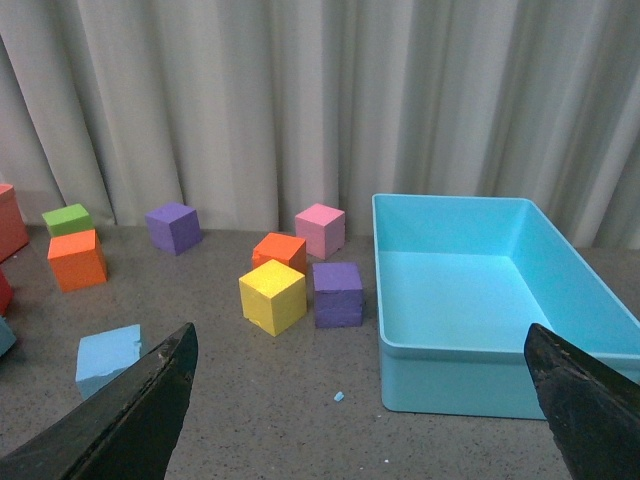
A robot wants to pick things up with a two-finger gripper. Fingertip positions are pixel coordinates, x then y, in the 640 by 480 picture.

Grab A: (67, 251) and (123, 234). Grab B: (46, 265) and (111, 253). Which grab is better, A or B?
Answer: B

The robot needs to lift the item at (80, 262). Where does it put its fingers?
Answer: [[48, 268], [110, 253]]

